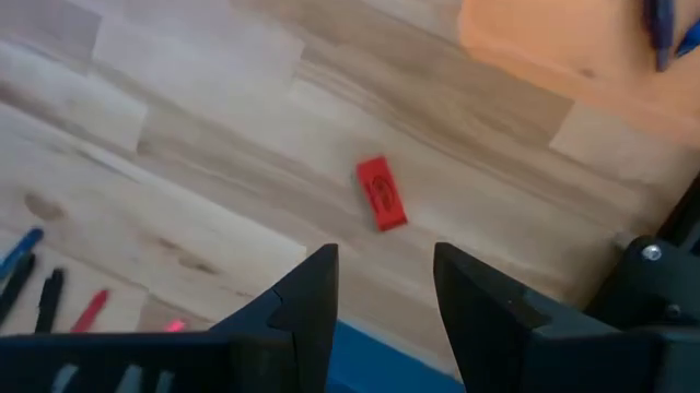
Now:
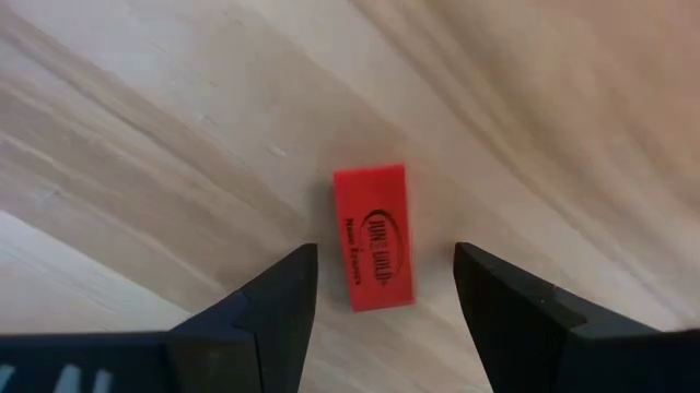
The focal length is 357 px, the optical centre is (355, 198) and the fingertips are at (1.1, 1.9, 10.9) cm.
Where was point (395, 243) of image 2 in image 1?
[389, 190]
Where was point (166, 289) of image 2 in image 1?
[295, 235]
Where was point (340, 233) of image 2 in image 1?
[364, 190]
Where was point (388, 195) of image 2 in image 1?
[380, 169]
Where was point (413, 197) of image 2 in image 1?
[395, 170]
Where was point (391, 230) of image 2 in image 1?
[385, 185]
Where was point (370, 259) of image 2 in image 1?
[380, 200]
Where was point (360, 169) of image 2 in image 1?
[366, 161]
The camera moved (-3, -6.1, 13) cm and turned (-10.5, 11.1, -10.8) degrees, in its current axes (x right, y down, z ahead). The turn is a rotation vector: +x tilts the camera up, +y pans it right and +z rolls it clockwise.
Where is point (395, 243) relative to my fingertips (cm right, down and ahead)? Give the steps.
Same point in image 1: (389, 190)
Lens distortion: small
Corrected for the turn = (389, 190) rotated by (10.5, -11.1, 10.8) degrees = (327, 124)
Shift in y = 124 - 243 = -119 px
Pixels from centre = 124 - 198 = -74 px
Depth = (focal length * move down - pixels from centre * move ahead) / shift = (357 * (-6.1) - (-74) * 13) / (-119) = (-2177.7 - (-962)) / (-119) = -1215.7 / (-119) = 10.2 cm
Right of the camera = (x - centre x) * depth / focal length = (395 - 355) * 10.2 / 357 = 1.1 cm
Down from the camera = (y - centre y) * depth / focal length = (243 - 198) * 10.2 / 357 = 1.3 cm
From the fingertips = (right, down, depth) - fingertips = (1.1, 1.3, 10.2) - (1.1, 1.9, 10.9) = (0.0, -0.6, -0.7) cm
Between the fingers? yes
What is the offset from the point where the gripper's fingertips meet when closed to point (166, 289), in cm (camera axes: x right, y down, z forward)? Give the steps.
Same point in image 1: (295, 235)
Lens distortion: small
Corrected for the turn = (295, 235) rotated by (10.5, -11.1, 10.8) degrees = (221, 150)
Shift in y = 150 - 289 = -139 px
Pixels from centre = 150 - 198 = -48 px
Depth = (focal length * move down - pixels from centre * move ahead) / shift = (357 * (-6.1) - (-48) * 13) / (-139) = (-2177.7 - (-624)) / (-139) = -1553.7 / (-139) = 11.2 cm
Right of the camera = (x - centre x) * depth / focal length = (166 - 355) * 11.2 / 357 = -5.9 cm
Down from the camera = (y - centre y) * depth / focal length = (289 - 198) * 11.2 / 357 = 2.9 cm
From the fingertips = (right, down, depth) - fingertips = (-5.9, 2.9, 11.2) - (1.1, 1.9, 10.9) = (-7.0, 1.0, 0.3) cm
Between the fingers? no
